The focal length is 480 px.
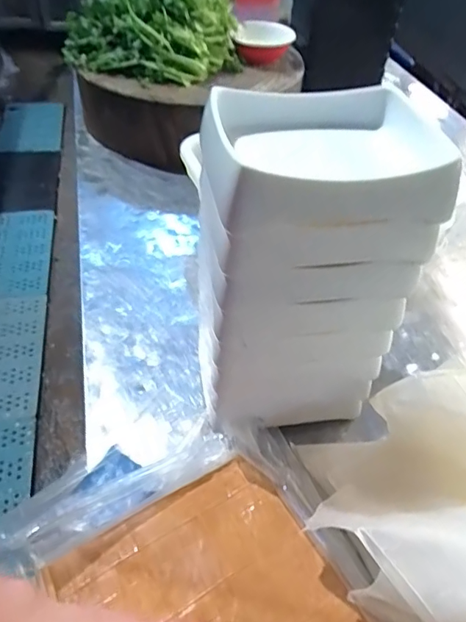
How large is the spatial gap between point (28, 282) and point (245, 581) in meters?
1.491

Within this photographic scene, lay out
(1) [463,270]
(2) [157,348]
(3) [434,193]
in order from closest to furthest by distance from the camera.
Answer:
(3) [434,193], (2) [157,348], (1) [463,270]

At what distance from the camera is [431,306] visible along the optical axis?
606 mm

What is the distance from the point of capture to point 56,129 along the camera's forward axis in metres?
2.355

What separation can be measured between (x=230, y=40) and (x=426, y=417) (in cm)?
69.9

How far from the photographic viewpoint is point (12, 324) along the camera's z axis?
5.004 feet

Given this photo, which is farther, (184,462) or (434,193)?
(184,462)

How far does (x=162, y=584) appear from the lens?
0.376 m

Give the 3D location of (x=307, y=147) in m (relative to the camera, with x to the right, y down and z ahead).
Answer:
(0.059, -0.128, 0.376)

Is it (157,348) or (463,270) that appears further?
(463,270)

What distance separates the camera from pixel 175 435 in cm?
47.1

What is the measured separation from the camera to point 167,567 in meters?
0.384

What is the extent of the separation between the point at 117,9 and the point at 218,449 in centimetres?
72.6

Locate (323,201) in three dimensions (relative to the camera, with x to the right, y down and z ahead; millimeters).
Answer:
(54, -66, 288)

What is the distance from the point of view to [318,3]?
0.937 meters

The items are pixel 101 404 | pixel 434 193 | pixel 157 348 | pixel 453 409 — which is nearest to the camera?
pixel 434 193

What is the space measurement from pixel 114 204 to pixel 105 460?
420 millimetres

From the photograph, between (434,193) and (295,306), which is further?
(295,306)

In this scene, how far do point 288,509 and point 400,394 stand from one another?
141mm

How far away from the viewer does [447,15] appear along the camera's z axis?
5.959 feet

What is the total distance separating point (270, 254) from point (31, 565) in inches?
11.83

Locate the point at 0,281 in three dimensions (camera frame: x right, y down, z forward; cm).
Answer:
(-78.9, -9.8, 162.5)

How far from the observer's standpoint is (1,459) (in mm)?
1233
